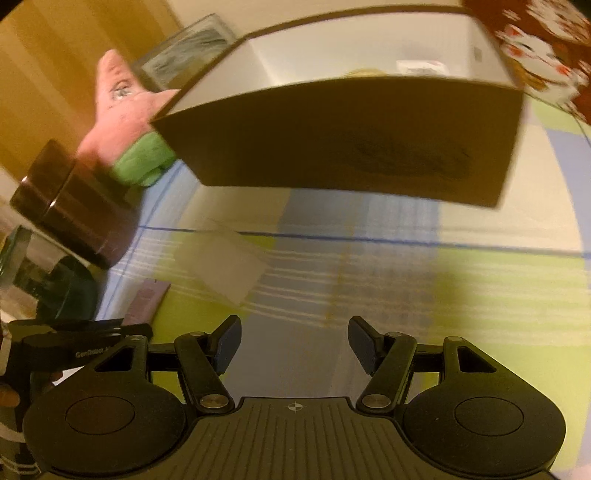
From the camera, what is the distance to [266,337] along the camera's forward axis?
213 mm

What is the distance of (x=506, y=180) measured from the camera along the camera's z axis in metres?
0.157

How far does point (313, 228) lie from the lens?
24.9 centimetres

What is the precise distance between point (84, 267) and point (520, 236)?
1.650ft

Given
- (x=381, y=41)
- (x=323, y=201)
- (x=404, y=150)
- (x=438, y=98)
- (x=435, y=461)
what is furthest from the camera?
(x=381, y=41)

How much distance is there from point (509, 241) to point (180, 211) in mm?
364

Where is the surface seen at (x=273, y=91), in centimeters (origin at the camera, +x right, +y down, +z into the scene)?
(-1.4, -11.6, 17.0)

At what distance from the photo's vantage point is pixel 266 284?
0.779 feet

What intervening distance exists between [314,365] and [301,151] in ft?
0.564

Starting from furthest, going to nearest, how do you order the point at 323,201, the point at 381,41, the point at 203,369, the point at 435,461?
the point at 381,41, the point at 323,201, the point at 203,369, the point at 435,461

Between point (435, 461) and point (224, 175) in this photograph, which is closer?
point (435, 461)

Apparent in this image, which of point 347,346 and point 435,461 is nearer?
point 435,461

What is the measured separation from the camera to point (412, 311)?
183mm

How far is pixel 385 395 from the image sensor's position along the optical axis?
59 millimetres

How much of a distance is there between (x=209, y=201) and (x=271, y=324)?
0.602ft

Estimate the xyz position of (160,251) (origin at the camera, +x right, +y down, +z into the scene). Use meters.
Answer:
(-0.165, -0.005, 0.314)

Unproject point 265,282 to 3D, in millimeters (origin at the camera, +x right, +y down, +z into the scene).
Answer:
(-25, 24, 240)

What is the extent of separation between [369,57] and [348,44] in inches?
1.41

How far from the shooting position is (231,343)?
0.364 feet

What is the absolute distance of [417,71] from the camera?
9.85 inches

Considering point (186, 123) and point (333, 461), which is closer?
point (333, 461)

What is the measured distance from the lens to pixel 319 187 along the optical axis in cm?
26.4

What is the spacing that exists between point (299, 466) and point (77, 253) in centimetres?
41.4
